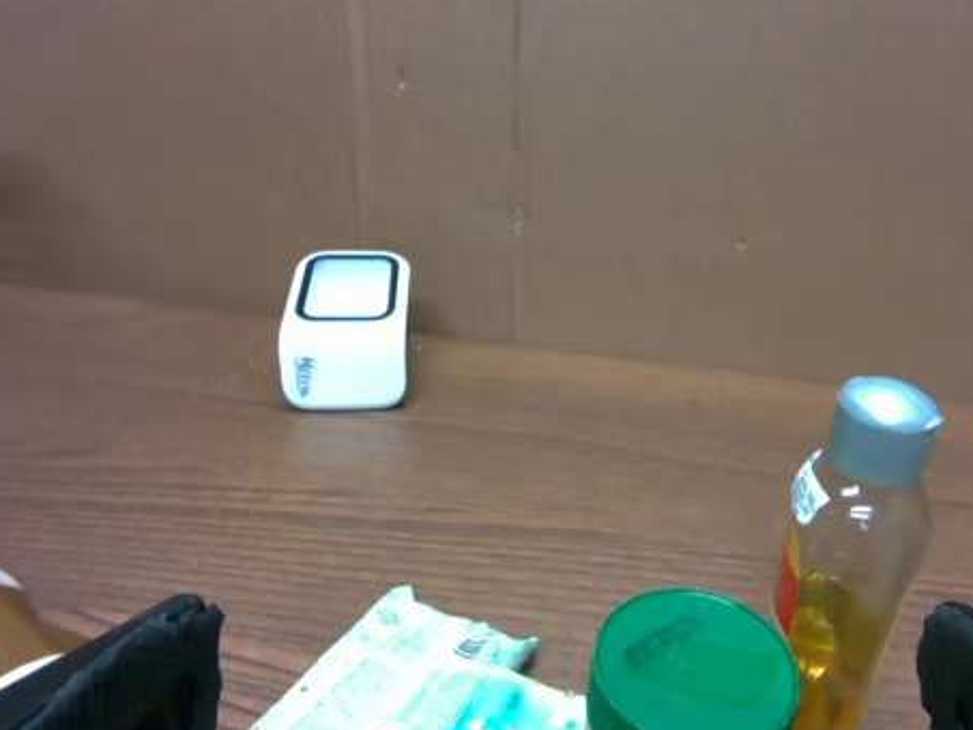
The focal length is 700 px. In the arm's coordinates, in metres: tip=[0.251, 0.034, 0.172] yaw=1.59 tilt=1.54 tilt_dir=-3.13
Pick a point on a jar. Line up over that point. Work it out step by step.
Jar: at (690, 681)
Where the gripper would land: below the image
Gap right in the image ≈ 0.036 m
Gap up in the image ≈ 0.076 m
Image right, in the arm's axes = (cos(yaw), sin(yaw)) = (cos(1.59), sin(1.59)) = (-0.019, 1.000)
Image up, in the arm's axes = (-sin(yaw), cos(yaw)) = (-1.000, -0.019)
Move = gap right × image right + gap up × image up = 0.036 × (-0.019, 1.000) + 0.076 × (-1.000, -0.019) = (-0.077, 0.035) m
Target = tip + move = (0.251, 0.034) + (-0.077, 0.035) = (0.174, 0.069) m
Length of the move = √((-0.077)² + 0.035²) = 0.085 m
Lined up before the move (within 0.02 m)? 0.085 ≥ 0.02, so no
